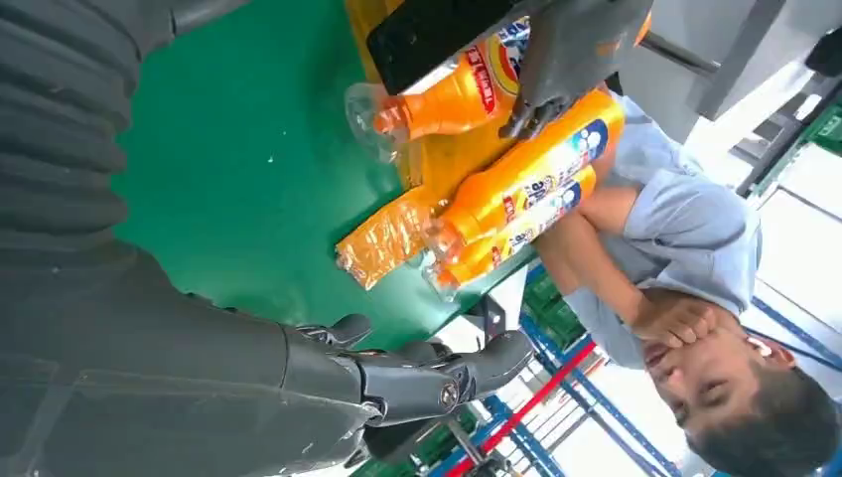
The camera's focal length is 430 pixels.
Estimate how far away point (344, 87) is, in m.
0.342
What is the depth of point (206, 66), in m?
0.267
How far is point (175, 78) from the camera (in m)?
0.261
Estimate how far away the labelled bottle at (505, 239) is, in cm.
61.1
